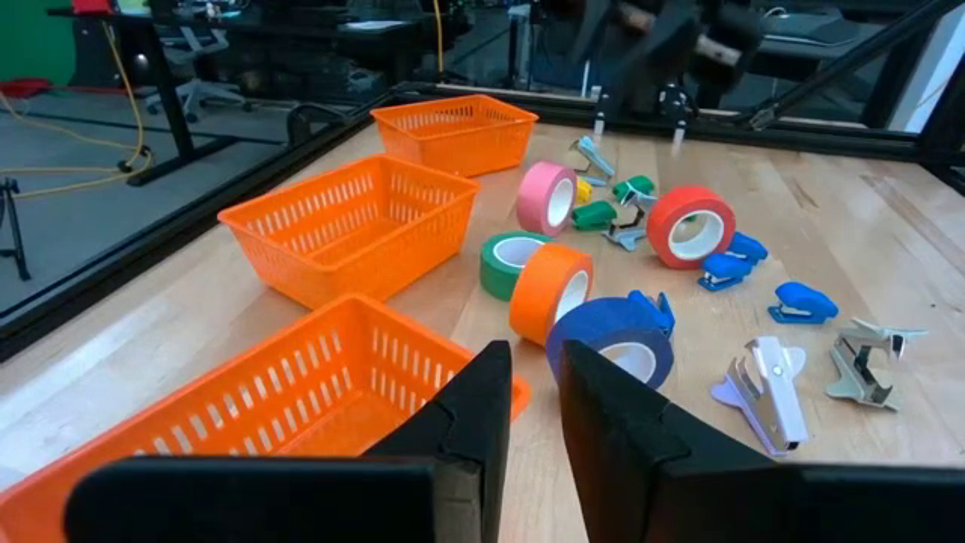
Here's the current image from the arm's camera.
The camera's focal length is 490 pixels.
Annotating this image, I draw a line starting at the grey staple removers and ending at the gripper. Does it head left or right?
Left
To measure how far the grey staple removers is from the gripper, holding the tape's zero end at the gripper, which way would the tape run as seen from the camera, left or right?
Right
